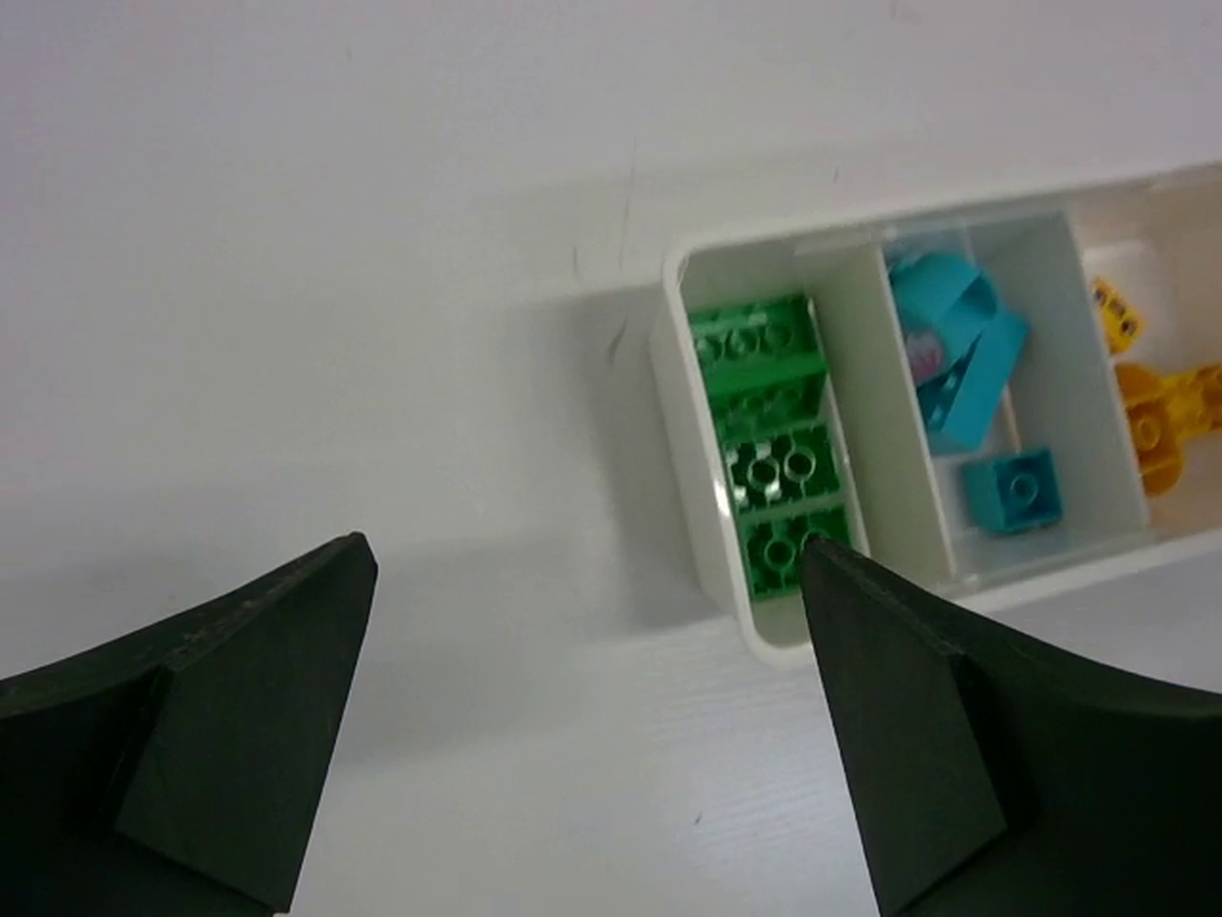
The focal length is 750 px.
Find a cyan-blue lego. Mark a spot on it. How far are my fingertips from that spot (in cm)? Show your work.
Where the fingertips would meet: pixel (584, 553), depth ≈ 14.9 cm
Cyan-blue lego: pixel (1012, 488), depth ≈ 32.7 cm
Forward = object depth − fingertip depth = 32.7 − 14.9 = 17.8 cm
Right of the fingertips ≈ 18.0 cm
Down from the fingertips ≈ -0.6 cm
Distance = √(forward² + right² + down²) = √(17.8² + 18.0² + (-0.6)²) = 25.3 cm
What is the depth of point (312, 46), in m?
0.315
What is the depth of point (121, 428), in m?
0.293
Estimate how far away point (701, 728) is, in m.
0.323
